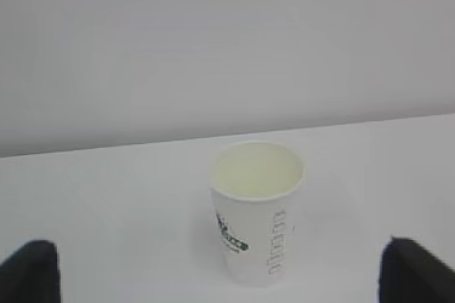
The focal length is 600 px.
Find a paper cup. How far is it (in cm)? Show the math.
Position in the image: (255, 173)
Opposite edges: (240, 282), (262, 142)
Size in pixels = √((262 − 240)² + (282 − 142)²) = 142 px
Physical size ≈ 13.0 cm
Distance from the camera = focal length × physical size / size in pixels = 600 × 13.0 / 142 = 54.9 cm
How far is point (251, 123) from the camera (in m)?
0.790
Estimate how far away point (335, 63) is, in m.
0.745
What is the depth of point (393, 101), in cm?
78.5
